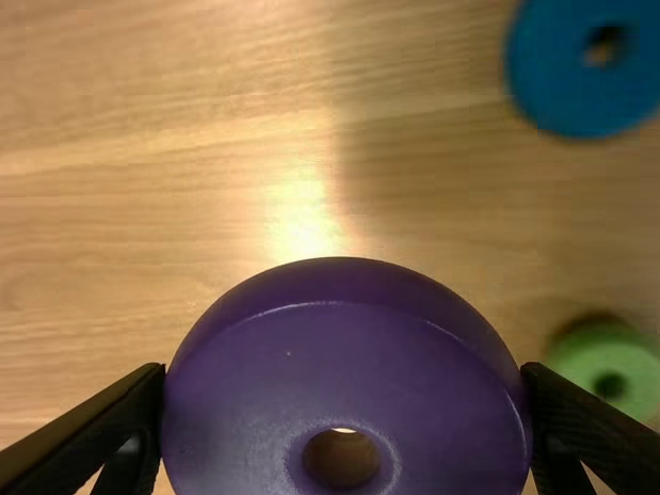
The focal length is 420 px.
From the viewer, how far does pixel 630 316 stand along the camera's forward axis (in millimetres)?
198

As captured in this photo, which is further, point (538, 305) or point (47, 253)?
point (47, 253)

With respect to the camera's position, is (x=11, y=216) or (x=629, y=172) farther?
(x=11, y=216)

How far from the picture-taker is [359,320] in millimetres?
70

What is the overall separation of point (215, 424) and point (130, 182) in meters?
0.168

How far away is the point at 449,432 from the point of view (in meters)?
0.074

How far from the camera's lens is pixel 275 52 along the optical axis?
18.1 centimetres

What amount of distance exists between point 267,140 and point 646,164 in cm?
16.7

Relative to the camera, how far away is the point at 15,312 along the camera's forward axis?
250 mm

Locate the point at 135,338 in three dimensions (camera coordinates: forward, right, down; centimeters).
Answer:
(24.4, -11.3, 5.3)

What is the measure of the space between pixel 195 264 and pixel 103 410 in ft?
0.523

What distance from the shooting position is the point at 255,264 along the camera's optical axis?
8.54 inches

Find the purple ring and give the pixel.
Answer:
[248,420]

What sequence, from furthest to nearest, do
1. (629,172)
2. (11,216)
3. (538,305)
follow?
(11,216)
(538,305)
(629,172)

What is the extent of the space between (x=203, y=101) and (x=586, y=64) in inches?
6.24

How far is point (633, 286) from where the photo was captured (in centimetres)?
19.3

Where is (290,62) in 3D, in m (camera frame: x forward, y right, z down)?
(0.181, -0.017, -0.081)

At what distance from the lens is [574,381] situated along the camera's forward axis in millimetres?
193
